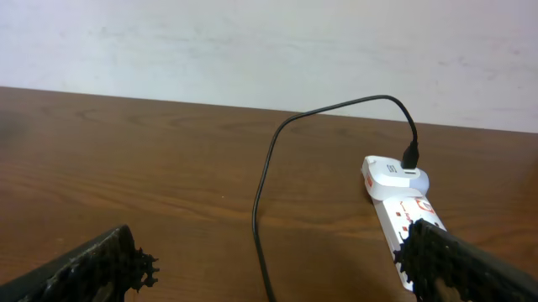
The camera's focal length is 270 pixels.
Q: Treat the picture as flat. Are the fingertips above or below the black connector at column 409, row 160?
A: Below.
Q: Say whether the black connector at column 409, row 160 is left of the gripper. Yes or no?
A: No.
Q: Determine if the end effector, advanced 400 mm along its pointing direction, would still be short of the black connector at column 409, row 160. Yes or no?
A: No.
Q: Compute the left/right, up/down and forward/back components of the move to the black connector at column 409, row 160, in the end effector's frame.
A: 174 mm right / 79 mm down / 227 mm forward.
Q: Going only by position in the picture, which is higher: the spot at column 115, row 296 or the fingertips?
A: The fingertips.
